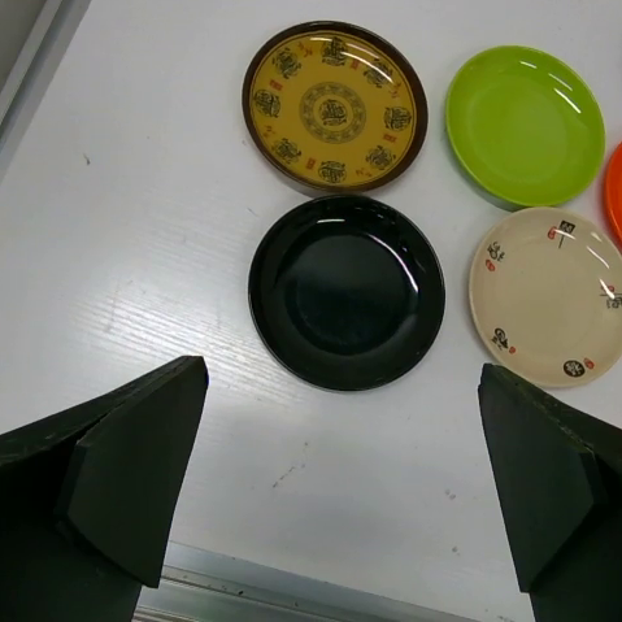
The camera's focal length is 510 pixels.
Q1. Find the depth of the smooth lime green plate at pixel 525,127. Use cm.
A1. 45.2 centimetres

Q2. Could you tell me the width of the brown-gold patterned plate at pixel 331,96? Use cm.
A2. 15.0 centimetres

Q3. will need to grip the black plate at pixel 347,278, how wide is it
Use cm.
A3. 14.7 centimetres

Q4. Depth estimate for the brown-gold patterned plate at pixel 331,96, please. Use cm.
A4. 42.1 centimetres

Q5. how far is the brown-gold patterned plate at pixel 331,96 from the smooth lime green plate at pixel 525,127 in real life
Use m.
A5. 0.174 metres

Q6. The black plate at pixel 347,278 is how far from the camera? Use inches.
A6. 15.6 inches

